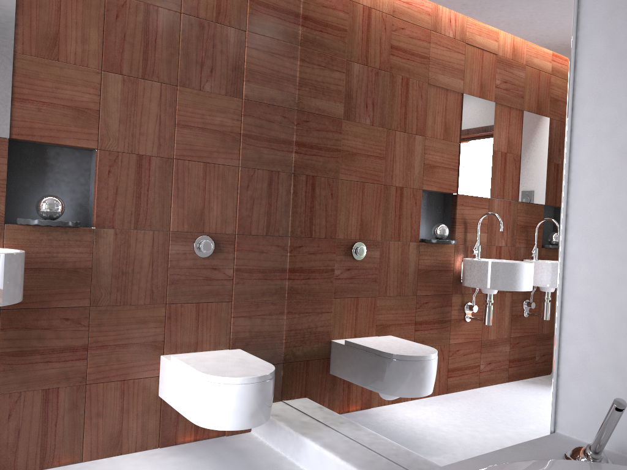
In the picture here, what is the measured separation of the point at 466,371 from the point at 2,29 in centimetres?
204

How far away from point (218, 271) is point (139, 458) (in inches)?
33.6

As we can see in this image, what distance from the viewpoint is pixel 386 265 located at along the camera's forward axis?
2125mm

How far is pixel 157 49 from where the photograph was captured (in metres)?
2.32

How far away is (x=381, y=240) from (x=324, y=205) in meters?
0.42

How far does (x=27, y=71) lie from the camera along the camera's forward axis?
2040 millimetres

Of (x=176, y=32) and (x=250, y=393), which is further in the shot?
(x=176, y=32)

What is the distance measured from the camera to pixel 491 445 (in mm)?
1698

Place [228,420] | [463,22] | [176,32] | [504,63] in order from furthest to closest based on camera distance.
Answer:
[176,32], [228,420], [463,22], [504,63]

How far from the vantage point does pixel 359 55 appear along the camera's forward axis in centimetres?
232

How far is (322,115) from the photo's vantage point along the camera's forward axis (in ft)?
8.27

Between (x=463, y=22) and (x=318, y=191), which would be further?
(x=318, y=191)

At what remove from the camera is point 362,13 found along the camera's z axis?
2.31 m

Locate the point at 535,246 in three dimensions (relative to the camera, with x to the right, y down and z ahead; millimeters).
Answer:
(655, 33, 1602)

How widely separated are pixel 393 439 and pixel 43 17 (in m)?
2.08

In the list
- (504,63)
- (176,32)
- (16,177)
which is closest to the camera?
(504,63)

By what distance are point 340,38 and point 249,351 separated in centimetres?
152

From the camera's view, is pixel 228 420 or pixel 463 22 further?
pixel 228 420

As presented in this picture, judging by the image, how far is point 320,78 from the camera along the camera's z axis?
8.36 feet

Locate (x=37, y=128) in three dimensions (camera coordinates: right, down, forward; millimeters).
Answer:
(-1051, -404, 2065)

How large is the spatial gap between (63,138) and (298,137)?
3.50ft

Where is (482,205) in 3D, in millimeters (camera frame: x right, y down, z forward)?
(550, -94, 1763)

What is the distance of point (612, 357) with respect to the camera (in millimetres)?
1430
